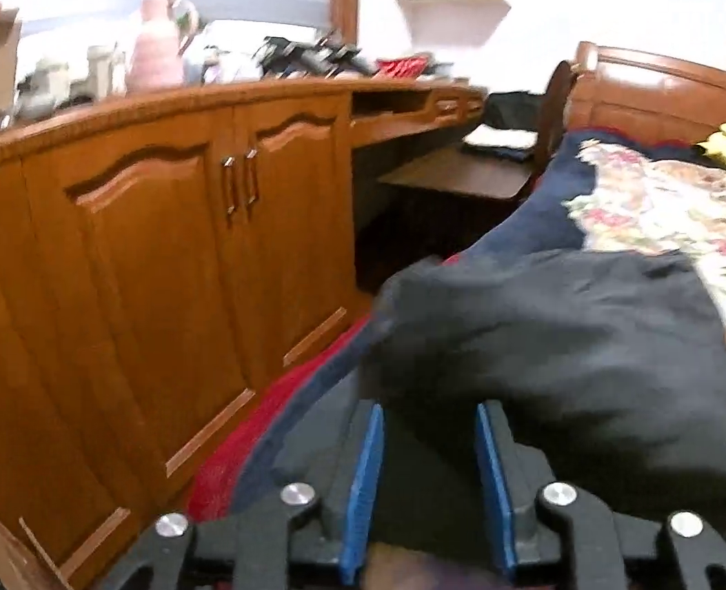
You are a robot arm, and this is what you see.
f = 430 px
**Work out how far point column 511, row 65 is from the camera's viewpoint. Answer in cm. Digits only.**
182.2

**Need the camera-distance difference: point column 138, row 305 minus point column 522, row 247. Answer in cm. Digits only.**
8.4

**what depth is point column 110, row 302 at
Answer in cm. Digits only.**
55.9

**In this picture, how far from the camera is point column 500, row 92 in cm? Digits only.**
187.7

**Tell me the distance from the camera to point column 123, row 260. Answer in cm. Digits only.**
56.6

**How far is point column 522, row 247 located from point column 515, row 127 in cm? Digits only.**
132.5

**distance from camera to point column 515, row 127 in cm? Digits only.**
160.4

